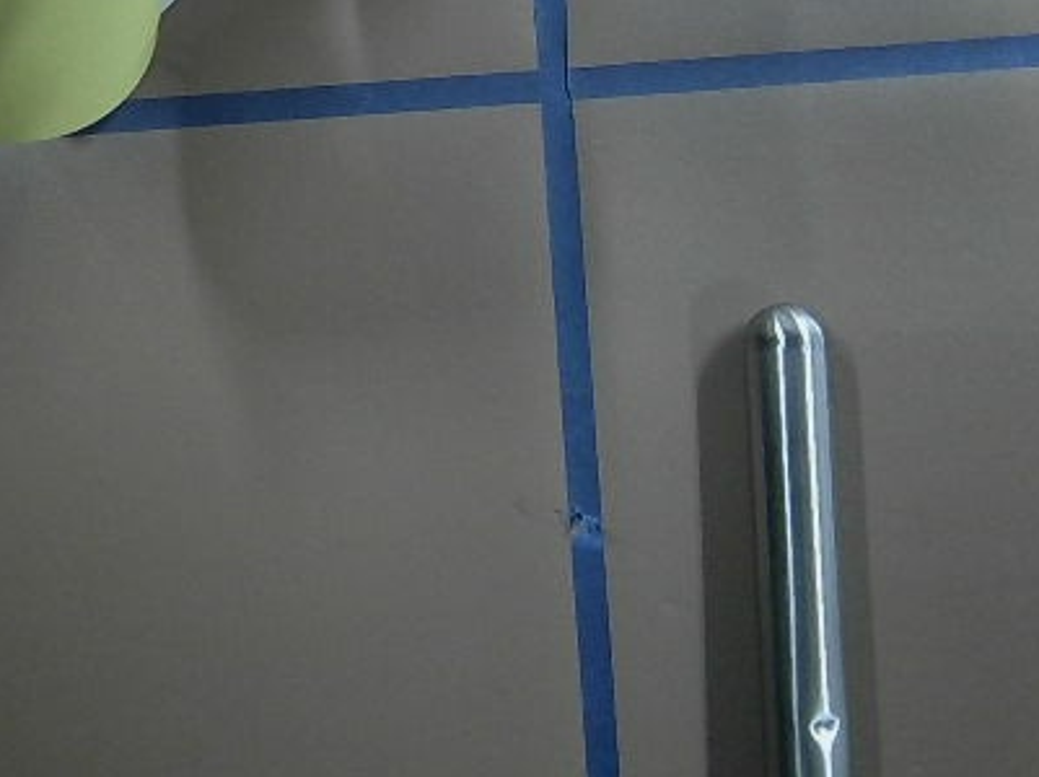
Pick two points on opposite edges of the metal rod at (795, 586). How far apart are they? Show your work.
True size ≈ 1.9 cm
Endpoints: (769, 588), (839, 583)
Size in pixels = √((839 − 769)² + (588 − 583)²) = 70 px
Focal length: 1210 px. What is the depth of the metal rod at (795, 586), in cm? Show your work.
Distance = focal length × true size / size in pixels = 1210 × 1.9 / 70 = 32.8 cm
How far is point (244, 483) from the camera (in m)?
0.366
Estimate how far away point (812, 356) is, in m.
0.345
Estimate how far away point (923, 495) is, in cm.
36.0
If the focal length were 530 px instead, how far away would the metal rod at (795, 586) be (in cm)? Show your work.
Distance = focal length × true size / size in pixels = 530 × 1.9 / 70 = 14.4 cm
